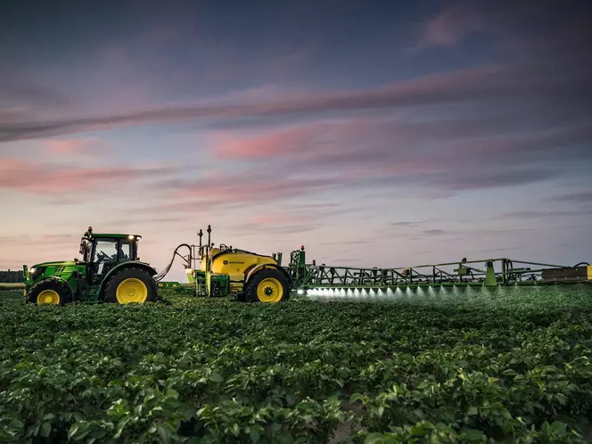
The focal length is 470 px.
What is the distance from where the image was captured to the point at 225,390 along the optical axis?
210 inches

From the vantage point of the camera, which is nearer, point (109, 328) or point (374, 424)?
point (374, 424)

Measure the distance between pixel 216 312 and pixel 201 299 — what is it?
19.0ft

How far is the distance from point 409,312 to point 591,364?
844cm

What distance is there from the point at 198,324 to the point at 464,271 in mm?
15276

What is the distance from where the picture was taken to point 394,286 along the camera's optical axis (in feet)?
79.3

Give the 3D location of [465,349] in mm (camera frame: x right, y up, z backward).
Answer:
(2539, -1917, -6879)

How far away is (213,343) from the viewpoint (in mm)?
8657

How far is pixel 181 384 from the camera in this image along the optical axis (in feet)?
16.0

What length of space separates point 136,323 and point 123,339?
2811mm

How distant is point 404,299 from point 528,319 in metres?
9.91

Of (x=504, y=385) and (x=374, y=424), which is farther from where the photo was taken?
(x=504, y=385)

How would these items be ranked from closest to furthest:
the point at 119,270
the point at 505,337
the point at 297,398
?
the point at 297,398 < the point at 505,337 < the point at 119,270

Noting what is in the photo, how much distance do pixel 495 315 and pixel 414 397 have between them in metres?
9.82

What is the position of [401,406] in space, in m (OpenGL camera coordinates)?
(1.01, -1.77, -4.42)

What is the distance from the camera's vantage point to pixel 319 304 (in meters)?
17.7

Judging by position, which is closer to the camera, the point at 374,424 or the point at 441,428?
the point at 441,428

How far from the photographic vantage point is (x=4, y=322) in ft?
36.7

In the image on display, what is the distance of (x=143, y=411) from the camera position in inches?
155

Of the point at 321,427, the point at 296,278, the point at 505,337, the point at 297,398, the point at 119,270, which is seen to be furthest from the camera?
the point at 296,278

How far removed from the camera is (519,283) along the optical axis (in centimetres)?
1990

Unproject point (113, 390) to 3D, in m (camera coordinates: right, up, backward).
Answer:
(-1.87, -1.74, -4.85)

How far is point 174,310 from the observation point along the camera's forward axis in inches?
540
